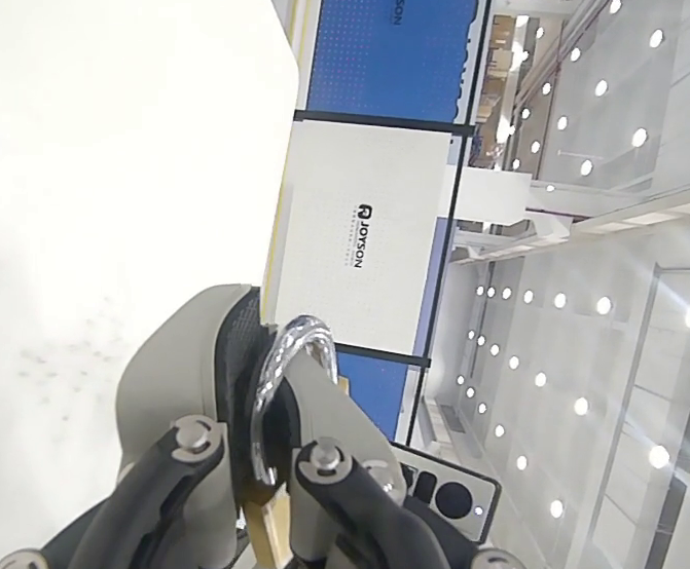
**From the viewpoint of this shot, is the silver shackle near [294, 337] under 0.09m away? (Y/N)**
N

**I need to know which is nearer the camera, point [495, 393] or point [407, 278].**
point [407, 278]

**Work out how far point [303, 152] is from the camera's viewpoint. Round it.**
2.9m

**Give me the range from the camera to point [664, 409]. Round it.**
4.5m

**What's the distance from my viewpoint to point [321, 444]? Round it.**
0.1m

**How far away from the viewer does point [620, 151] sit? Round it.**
5.1m

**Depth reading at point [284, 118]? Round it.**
0.6m

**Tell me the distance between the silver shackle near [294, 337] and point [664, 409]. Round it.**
5.3m

